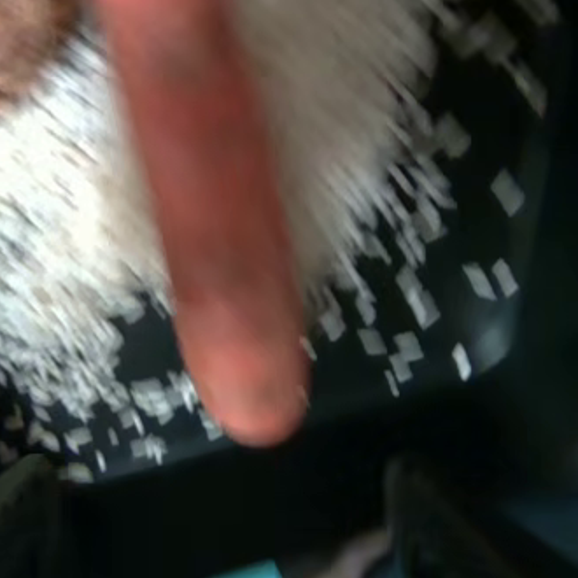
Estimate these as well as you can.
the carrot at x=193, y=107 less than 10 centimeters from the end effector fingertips yes
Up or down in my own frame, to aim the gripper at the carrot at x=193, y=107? up
